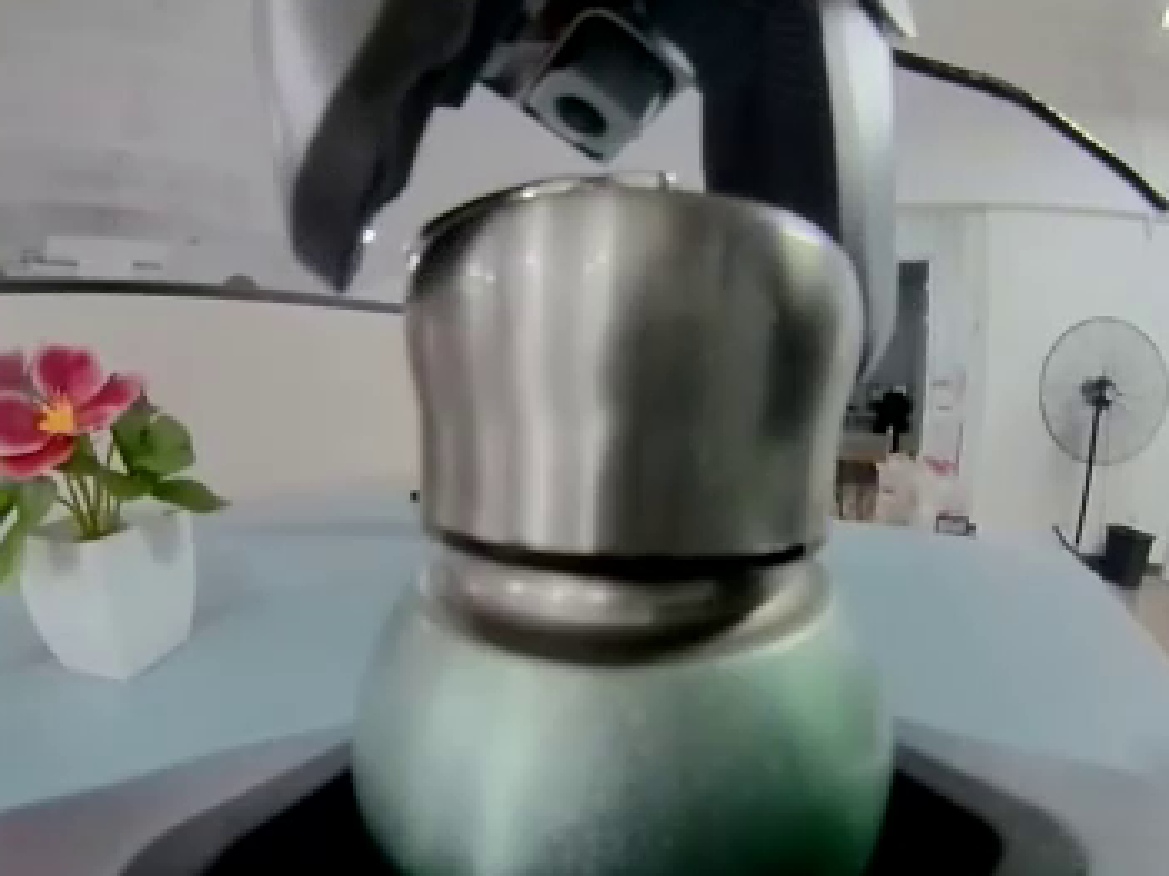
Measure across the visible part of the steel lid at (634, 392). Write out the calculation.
True span ≈ 4.9 cm
Endpoints: (634, 184), (634, 564)
Apparent span = 564 - 184 = 380 px
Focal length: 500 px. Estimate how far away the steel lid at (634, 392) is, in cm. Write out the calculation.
Distance from the camera = focal length × true span / apparent span = 500 × 4.9 / 380 = 6.4 cm
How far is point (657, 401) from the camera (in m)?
0.061
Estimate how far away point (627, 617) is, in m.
0.067
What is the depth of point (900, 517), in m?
2.843
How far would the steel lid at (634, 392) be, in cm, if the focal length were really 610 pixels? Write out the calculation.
Distance from the camera = focal length × true span / apparent span = 610 × 4.9 / 380 = 7.9 cm
